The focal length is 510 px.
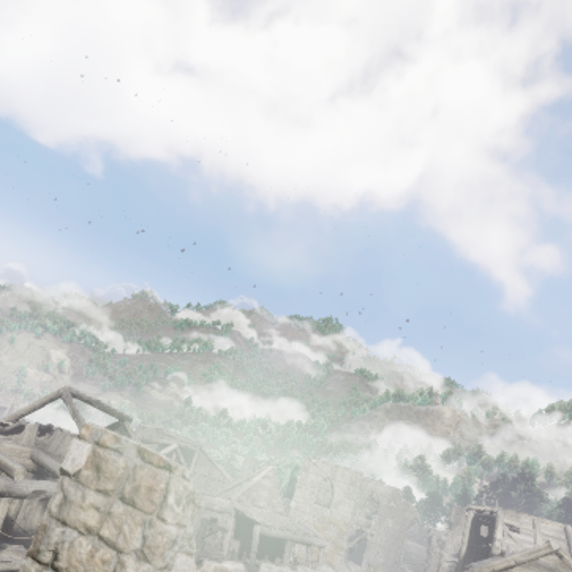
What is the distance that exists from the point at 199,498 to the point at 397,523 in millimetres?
45214

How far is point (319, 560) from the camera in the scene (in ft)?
125

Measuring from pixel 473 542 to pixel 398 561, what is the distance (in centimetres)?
2780

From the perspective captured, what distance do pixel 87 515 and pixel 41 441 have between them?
18651mm

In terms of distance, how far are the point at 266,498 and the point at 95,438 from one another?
33.9 m

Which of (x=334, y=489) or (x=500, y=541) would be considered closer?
(x=500, y=541)

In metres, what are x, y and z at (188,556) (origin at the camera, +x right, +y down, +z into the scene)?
(-0.86, 2.41, 4.31)

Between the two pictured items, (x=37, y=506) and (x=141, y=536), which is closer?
(x=141, y=536)

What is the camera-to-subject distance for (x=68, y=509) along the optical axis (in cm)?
447

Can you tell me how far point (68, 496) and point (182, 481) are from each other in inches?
45.1

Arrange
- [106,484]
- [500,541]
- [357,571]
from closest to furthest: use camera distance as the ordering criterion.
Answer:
[106,484], [500,541], [357,571]

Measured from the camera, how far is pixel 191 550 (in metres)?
4.33

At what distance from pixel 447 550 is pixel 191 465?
3635cm

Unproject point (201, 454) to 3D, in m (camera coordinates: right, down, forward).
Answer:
(-9.81, 19.87, 57.20)

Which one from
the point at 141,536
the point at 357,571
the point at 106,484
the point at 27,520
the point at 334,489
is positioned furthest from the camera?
the point at 357,571

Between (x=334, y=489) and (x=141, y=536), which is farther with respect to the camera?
(x=334, y=489)

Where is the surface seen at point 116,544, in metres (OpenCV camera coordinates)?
(-1.46, 2.24, 4.20)

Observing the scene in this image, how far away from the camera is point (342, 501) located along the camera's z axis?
48.7 m

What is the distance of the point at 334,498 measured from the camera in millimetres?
48981

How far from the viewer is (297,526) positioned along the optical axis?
117 ft

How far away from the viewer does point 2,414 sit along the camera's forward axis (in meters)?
77.5

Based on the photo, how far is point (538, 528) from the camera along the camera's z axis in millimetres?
36343

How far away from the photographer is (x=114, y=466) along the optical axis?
454 cm
